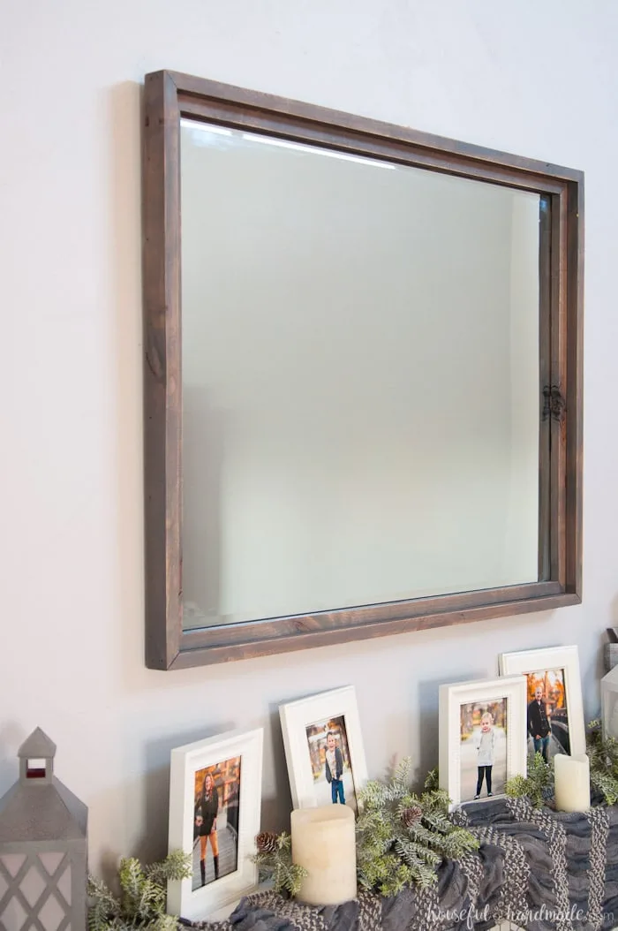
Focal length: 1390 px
- depth of the white pillar candle at pixel (326, 854): 1.7 m.
- the white picture frame at pixel (235, 815) distance to camera: 1.8 m.
- sensor-to-photo of boy in jeans at pixel (331, 762) distance: 1.9 m.
